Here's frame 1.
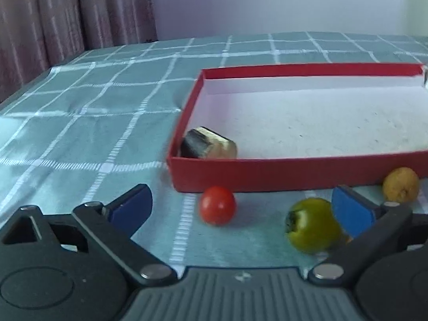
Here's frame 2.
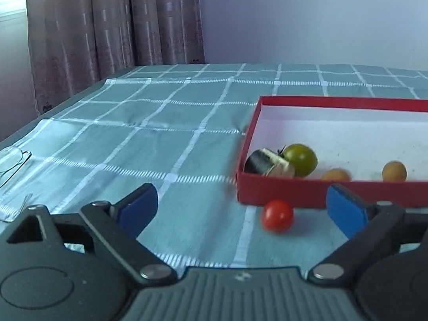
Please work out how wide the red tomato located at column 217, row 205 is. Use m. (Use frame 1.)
0.025 m
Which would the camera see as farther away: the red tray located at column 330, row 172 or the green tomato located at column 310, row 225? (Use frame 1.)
The red tray
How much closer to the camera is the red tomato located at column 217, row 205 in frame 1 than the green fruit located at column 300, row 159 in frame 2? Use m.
0.084 m
